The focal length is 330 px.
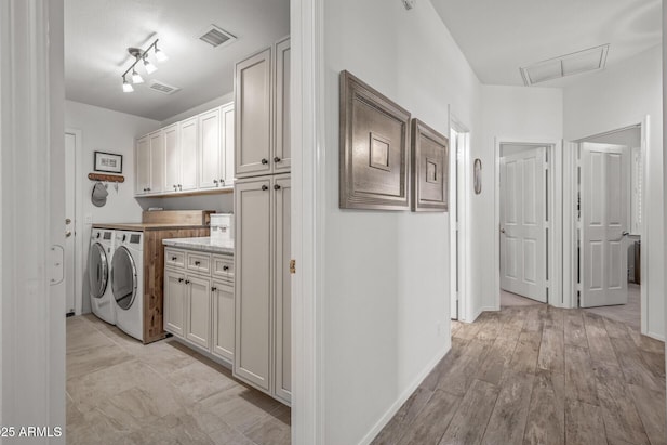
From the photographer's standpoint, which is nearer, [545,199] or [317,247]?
[317,247]

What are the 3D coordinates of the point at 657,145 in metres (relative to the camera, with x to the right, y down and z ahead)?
(3.07, -0.73, 3.13)

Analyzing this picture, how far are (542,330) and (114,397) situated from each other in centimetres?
364

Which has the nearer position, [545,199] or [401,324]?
[401,324]

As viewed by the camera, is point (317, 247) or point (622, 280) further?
point (622, 280)

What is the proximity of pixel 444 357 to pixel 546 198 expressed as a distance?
2.76 meters

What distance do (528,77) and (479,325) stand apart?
2.83 metres

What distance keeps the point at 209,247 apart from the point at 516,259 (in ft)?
13.9

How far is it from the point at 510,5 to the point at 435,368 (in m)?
2.78

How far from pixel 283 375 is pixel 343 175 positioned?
3.99ft

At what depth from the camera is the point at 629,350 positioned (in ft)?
9.11

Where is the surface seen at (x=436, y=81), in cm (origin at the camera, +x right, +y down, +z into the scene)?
(80, -110, 256)

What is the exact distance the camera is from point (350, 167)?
1487mm

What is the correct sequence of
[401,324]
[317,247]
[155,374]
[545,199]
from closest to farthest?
[317,247]
[401,324]
[155,374]
[545,199]

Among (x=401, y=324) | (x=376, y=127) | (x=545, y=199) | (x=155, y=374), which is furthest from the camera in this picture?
(x=545, y=199)

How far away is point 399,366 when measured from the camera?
6.42ft

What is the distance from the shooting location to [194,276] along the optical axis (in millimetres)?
2693

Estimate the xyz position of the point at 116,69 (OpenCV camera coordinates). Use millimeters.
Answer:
(-2065, -1449, 3096)

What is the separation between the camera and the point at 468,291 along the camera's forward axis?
347 cm

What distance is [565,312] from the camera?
12.7 feet

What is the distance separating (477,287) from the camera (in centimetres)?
374

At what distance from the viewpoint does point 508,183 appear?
15.9 feet

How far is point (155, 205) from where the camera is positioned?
183 inches
